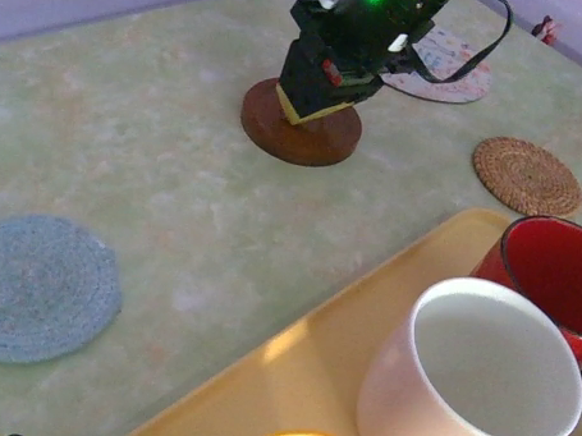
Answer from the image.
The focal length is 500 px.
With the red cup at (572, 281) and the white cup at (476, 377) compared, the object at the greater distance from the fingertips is the red cup.
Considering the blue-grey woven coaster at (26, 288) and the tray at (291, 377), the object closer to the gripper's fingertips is the tray.
